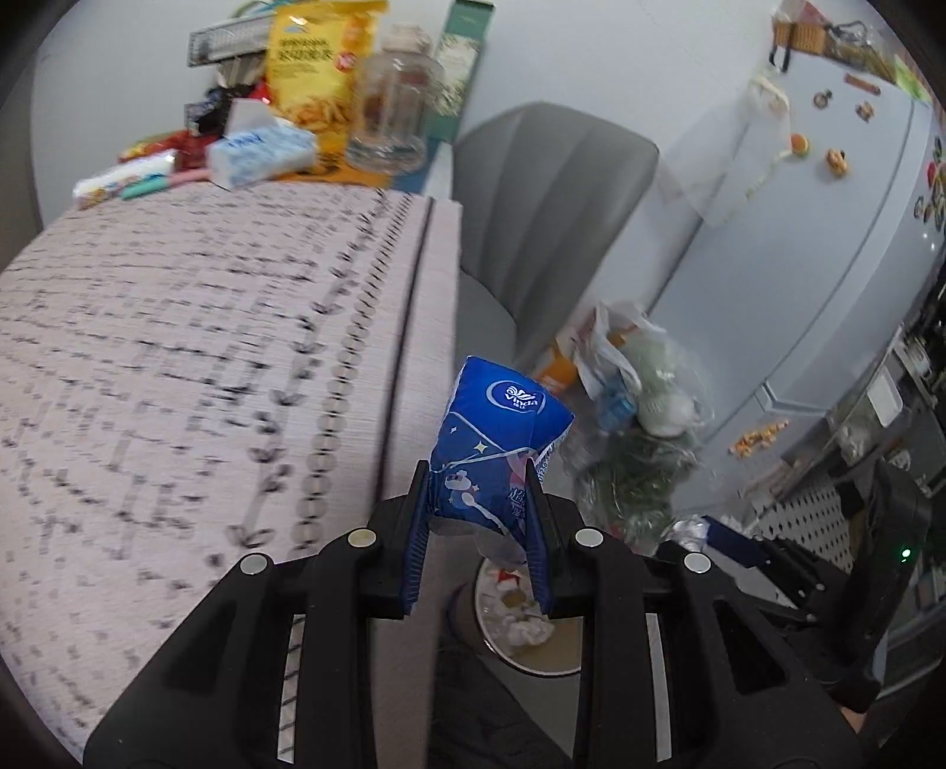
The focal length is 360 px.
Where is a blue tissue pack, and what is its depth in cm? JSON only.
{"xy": [501, 420], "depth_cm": 12.2}
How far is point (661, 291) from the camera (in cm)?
105.4
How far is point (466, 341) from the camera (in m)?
0.69
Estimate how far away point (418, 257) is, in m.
0.30
